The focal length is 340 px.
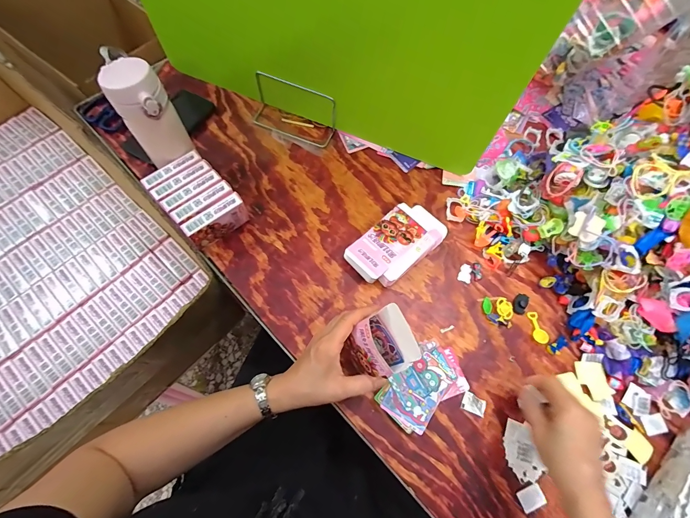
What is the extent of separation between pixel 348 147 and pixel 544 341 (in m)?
0.45

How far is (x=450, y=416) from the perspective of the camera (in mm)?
458

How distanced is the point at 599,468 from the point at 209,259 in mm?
552

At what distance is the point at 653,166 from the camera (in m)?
0.47

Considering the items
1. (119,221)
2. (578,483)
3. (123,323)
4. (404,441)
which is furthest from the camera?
(119,221)

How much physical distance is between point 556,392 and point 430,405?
148mm

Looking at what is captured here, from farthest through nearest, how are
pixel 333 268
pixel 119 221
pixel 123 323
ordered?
1. pixel 119 221
2. pixel 123 323
3. pixel 333 268

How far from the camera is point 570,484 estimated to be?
336 millimetres

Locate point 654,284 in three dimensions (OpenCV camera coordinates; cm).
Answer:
(43.7, 3.6, 47.5)

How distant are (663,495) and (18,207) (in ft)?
3.84

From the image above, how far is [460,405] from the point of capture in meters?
0.46

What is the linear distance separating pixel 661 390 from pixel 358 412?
42.4cm

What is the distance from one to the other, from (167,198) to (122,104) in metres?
0.13

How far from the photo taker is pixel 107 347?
1.917 ft

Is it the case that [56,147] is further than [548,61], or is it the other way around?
[56,147]

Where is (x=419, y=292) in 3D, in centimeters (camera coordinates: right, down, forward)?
(11.7, 5.2, 52.4)

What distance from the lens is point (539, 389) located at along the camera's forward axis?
41.8cm

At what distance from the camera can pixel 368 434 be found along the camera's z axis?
1.465 ft

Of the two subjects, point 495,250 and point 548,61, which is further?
point 548,61

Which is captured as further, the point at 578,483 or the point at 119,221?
the point at 119,221

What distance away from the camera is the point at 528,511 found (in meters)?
0.42

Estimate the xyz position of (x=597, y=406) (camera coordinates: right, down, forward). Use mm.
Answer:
(352, 205, 469)

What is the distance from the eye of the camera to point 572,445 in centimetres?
34.8
